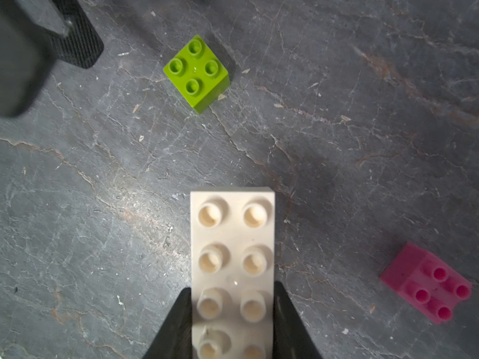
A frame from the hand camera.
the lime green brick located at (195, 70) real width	3.1 centimeters.
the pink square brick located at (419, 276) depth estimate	13.3 centimeters.
